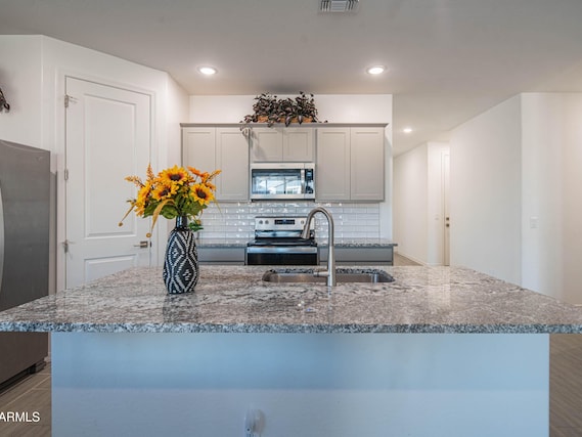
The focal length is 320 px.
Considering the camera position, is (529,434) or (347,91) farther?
(347,91)

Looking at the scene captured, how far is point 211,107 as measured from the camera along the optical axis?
3887 mm

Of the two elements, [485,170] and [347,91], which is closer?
[347,91]

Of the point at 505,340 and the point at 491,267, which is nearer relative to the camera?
the point at 505,340

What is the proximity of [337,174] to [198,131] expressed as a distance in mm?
1592

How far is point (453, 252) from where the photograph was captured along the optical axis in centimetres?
549

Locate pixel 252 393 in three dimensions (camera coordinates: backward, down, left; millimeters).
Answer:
(-1148, 628, 139)

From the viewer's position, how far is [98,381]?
1.15 m

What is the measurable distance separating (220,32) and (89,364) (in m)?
2.42

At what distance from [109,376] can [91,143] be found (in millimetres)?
2384

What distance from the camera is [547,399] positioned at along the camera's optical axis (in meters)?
1.13

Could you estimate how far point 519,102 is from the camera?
3.77 meters

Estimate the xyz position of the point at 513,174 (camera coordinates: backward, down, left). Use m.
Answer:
(-3.88, -0.54, -2.73)

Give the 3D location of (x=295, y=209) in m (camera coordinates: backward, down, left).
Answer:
(-3.81, -0.11, -0.05)

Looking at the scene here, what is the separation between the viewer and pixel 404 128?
18.0 feet

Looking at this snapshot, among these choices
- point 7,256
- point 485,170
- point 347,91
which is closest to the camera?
point 7,256

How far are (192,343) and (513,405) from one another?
117 centimetres

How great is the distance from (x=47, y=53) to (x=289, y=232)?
8.73 feet

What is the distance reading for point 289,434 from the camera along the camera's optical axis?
1145mm

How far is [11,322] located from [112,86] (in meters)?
2.67

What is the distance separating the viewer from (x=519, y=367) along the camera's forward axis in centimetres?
113

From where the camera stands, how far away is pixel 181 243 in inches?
50.0

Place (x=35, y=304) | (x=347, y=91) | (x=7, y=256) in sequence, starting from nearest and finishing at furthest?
(x=35, y=304), (x=7, y=256), (x=347, y=91)
